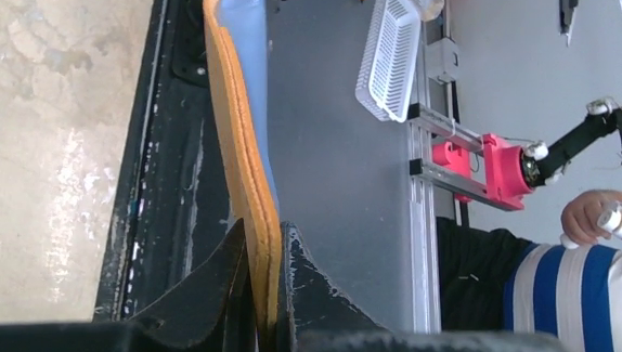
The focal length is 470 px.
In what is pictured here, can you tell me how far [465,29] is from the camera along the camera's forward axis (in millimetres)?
2883

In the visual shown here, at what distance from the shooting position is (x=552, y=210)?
2.306 m

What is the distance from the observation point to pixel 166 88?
529mm

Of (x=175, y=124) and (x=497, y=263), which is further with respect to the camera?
(x=497, y=263)

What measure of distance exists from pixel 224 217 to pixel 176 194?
0.068 meters

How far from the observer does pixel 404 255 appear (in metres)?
0.813

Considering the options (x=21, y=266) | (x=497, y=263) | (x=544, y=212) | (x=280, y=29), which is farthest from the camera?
(x=544, y=212)

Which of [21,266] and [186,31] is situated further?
[186,31]

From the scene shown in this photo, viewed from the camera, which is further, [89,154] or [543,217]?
[543,217]

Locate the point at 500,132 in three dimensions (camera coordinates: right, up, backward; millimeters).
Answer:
(1044, 242, -2604)

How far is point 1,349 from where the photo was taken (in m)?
0.032

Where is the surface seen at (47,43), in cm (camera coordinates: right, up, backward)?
(-26.3, 13.1, -44.4)

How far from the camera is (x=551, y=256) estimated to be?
111.9 centimetres

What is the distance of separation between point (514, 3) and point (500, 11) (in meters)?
0.085

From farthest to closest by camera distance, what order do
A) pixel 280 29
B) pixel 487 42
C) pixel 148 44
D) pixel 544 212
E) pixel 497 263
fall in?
pixel 487 42 > pixel 544 212 > pixel 497 263 > pixel 280 29 > pixel 148 44

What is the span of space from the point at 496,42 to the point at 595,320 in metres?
2.106

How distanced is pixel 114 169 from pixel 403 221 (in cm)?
51.5

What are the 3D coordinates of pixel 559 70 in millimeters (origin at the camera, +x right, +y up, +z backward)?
(1296, 550, -2442)

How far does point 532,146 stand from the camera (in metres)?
1.019

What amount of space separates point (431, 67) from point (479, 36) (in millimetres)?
347

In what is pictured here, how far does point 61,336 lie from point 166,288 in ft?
1.604

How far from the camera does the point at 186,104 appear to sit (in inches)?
21.48

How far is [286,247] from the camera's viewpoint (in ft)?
0.373
